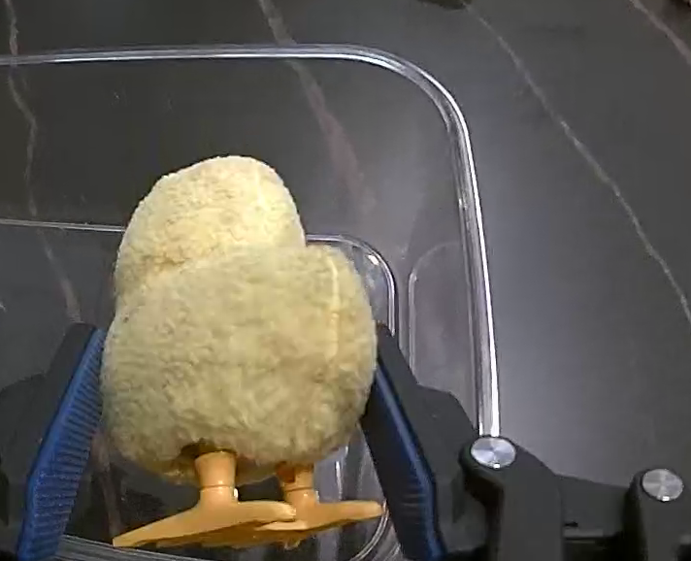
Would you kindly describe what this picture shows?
A gripper with blue-padded jaws is around a fluffy yellow toy bird with orange feet, above a clear plastic container on a dark, veined surface.

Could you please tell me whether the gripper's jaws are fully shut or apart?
Partly open, around an object

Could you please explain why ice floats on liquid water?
Ice floats because it is less dense than liquid water.

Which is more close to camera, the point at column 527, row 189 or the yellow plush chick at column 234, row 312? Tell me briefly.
the yellow plush chick at column 234, row 312

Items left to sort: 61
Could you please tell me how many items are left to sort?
61 items

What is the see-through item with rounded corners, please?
A clear plastic container

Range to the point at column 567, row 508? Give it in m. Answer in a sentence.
It's 0.078 m away.

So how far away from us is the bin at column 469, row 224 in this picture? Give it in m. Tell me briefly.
Depth: 0.139 m.

